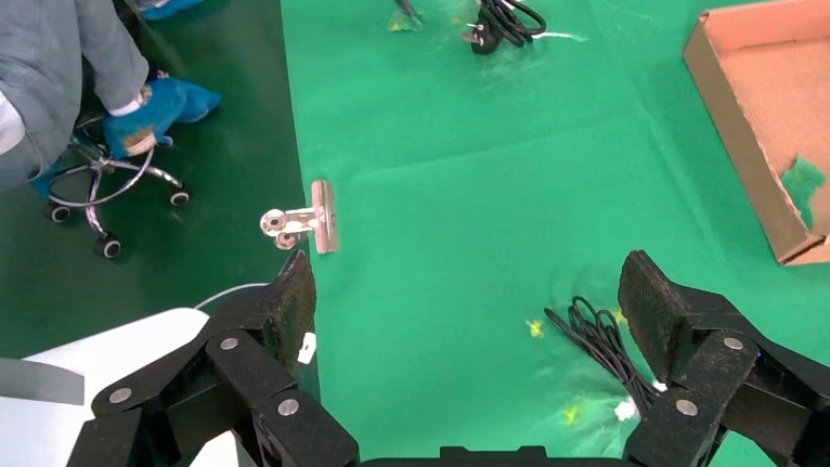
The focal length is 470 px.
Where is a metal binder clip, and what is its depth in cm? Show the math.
Location: (286, 225)
Edge pixels: (260, 223), (335, 215)
Size in the image = sqrt((335 - 260)^2 + (223 - 215)^2) = 75 px
True size ≈ 6.9 cm
Distance from the camera = focal length * true size / size in the image = 470 * 6.9 / 75 = 43.2 cm
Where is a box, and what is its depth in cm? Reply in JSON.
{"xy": [787, 57], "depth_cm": 45.2}
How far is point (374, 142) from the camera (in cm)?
44.8
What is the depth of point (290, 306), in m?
0.12
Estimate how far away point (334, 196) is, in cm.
42.7
